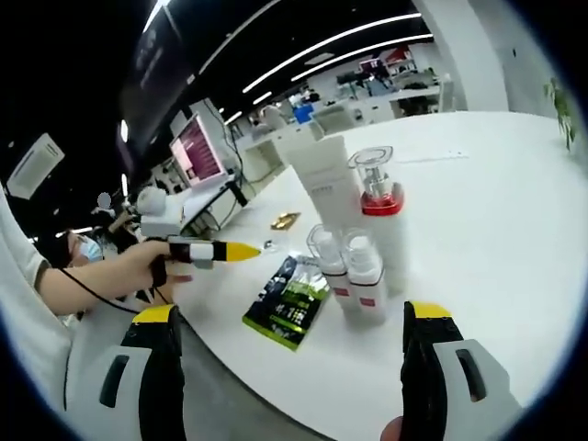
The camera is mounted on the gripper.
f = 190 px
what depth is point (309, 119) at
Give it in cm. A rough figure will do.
261
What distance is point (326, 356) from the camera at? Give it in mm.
182
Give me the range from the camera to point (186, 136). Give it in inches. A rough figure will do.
23
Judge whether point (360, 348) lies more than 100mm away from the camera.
Yes.
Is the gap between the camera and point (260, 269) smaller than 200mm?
No.
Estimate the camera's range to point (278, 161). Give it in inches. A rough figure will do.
143
